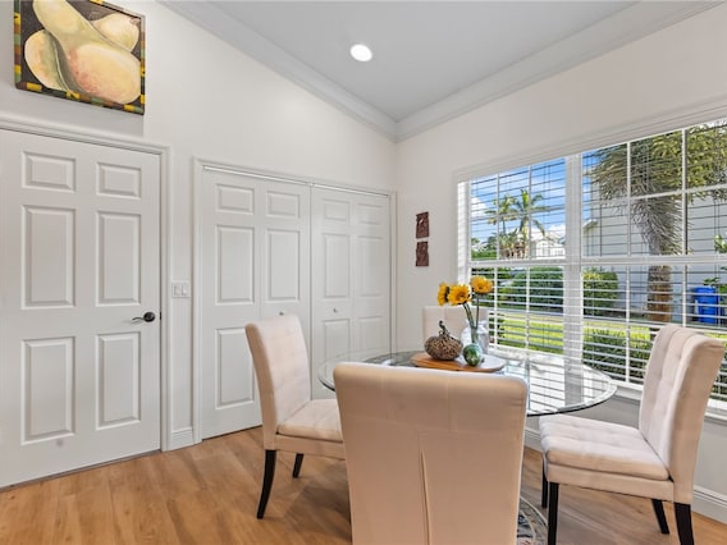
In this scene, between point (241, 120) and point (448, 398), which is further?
point (241, 120)

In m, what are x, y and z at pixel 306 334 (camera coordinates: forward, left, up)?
(3.51, 0.50, -0.55)

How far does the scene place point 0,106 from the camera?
2.34 meters

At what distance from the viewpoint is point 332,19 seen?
2851 mm

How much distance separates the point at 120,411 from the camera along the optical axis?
2.68 metres

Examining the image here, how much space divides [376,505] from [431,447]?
0.28 m

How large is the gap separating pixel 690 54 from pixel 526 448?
260 cm

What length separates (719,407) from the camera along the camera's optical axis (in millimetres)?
1956

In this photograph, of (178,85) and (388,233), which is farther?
(388,233)

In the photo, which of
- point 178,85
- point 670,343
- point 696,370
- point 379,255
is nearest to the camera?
point 696,370

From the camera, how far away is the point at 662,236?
2.20m

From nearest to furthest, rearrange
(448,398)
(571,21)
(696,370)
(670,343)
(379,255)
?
(448,398) → (696,370) → (670,343) → (571,21) → (379,255)

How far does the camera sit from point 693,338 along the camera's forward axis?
1.47m

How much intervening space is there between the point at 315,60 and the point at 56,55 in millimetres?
1774

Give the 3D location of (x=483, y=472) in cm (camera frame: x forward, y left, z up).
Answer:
(101, -31, -52)

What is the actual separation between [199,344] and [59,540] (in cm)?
131

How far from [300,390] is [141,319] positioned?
1322mm

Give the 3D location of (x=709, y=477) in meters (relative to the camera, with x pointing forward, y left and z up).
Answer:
(1.95, -1.78, -1.05)

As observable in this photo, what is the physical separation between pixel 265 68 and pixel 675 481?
3682 mm

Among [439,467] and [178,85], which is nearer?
[439,467]

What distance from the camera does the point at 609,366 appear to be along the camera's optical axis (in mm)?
2427

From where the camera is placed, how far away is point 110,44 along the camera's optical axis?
2.64m

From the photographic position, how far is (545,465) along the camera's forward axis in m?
1.64
